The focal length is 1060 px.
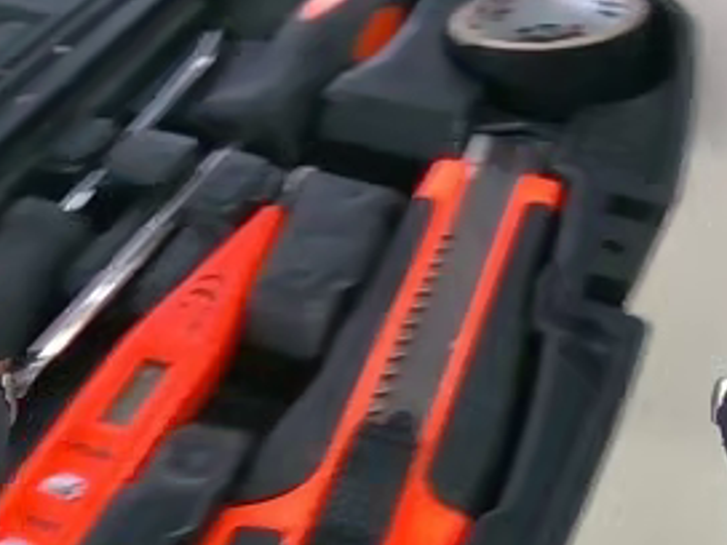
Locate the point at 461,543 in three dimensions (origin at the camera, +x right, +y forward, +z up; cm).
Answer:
(1.5, 15.9, -4.1)

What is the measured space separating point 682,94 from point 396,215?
7.8 centimetres

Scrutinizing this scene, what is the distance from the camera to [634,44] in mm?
269

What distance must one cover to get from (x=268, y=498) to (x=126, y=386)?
0.04 meters

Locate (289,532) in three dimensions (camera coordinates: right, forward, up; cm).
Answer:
(-1.1, 16.1, -4.1)

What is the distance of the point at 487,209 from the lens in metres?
0.23

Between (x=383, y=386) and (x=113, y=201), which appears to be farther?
(x=113, y=201)

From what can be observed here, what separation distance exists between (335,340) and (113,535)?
6.1 cm

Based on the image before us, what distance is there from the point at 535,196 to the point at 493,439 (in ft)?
0.24

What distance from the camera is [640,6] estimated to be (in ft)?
0.92

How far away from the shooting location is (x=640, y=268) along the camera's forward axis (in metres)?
0.20

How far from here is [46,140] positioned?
243 millimetres

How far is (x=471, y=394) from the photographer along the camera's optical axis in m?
0.19

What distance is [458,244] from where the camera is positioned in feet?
0.72

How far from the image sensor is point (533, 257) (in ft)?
0.71

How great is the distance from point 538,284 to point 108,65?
12.5 centimetres

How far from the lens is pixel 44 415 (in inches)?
7.39

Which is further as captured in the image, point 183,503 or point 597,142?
point 597,142

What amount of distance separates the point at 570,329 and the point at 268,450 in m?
0.06

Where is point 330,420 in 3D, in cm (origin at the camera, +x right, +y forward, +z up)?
(-0.6, 18.2, -2.6)
